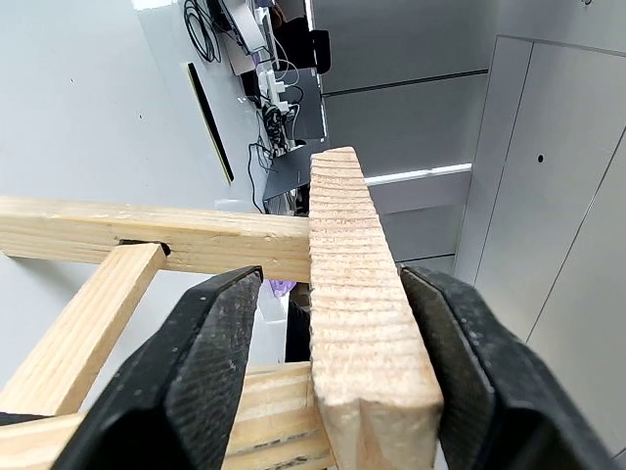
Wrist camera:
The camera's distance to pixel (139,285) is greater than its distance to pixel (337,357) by 0.071 m.
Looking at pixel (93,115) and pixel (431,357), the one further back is pixel (93,115).
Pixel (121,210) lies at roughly 0.157 m from the camera.
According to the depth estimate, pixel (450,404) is 0.061 m from the camera.
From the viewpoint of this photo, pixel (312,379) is 0.064 m away.
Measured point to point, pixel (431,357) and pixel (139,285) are 0.131 m apart.
